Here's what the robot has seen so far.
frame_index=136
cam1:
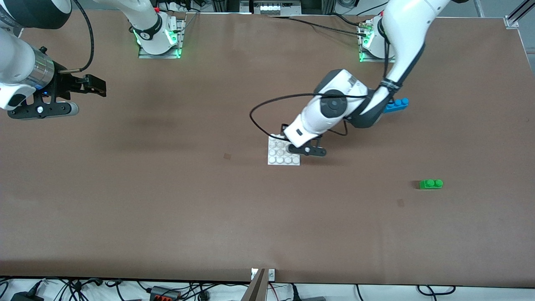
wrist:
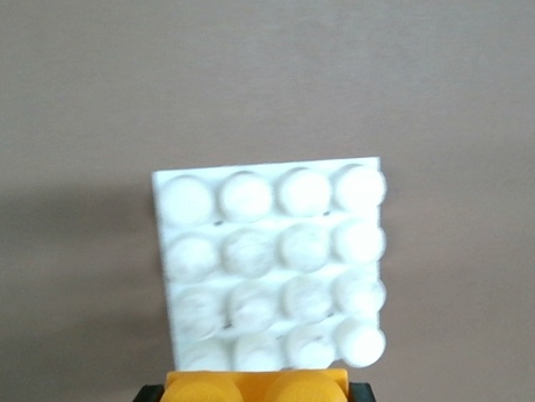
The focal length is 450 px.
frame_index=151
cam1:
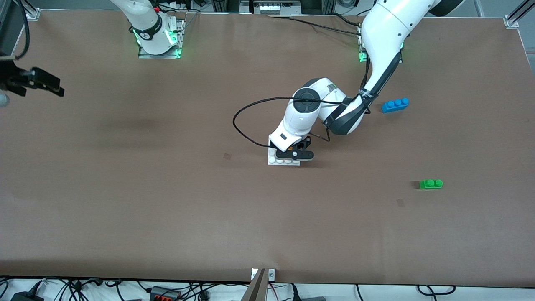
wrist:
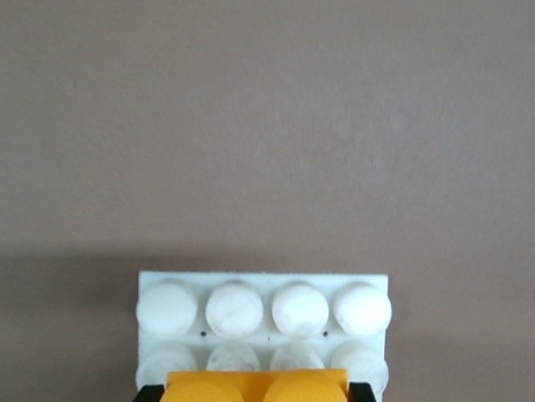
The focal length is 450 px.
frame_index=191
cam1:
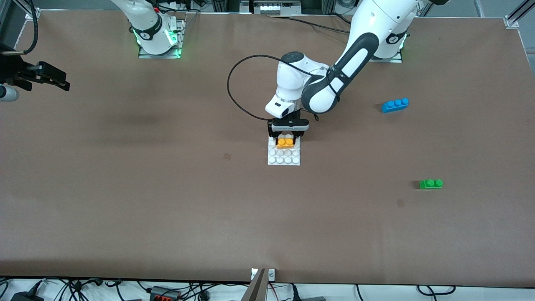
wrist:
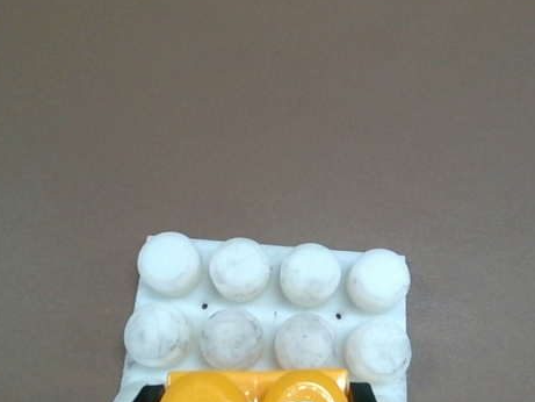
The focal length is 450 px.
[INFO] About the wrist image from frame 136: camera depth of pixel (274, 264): 0.252 metres
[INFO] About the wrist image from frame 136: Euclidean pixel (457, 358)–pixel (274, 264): 0.152 metres
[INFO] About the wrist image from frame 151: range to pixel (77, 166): 0.225 metres
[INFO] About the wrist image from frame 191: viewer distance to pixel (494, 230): 0.224 metres
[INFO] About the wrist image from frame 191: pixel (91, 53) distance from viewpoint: 0.268 metres
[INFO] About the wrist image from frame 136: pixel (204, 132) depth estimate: 0.249 metres
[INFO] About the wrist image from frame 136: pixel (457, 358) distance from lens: 0.296 metres
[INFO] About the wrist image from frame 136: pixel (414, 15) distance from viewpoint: 0.255 metres
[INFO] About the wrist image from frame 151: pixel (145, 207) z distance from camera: 0.226 metres
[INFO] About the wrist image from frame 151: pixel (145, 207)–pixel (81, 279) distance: 0.048 metres
